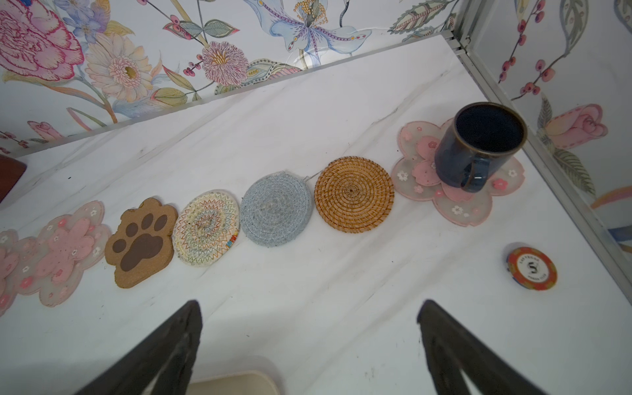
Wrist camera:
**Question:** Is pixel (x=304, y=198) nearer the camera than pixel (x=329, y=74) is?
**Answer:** yes

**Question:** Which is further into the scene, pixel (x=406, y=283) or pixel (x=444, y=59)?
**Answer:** Pixel (x=444, y=59) lies farther out.

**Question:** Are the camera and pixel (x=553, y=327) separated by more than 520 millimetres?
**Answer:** no

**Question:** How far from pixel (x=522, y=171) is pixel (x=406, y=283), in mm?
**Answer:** roughly 196 millimetres

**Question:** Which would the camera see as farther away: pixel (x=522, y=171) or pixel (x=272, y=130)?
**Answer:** That would be pixel (x=272, y=130).

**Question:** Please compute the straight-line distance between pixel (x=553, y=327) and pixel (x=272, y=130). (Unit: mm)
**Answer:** 407 millimetres or so.

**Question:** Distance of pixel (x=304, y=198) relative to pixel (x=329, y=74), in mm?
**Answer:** Around 242 millimetres.

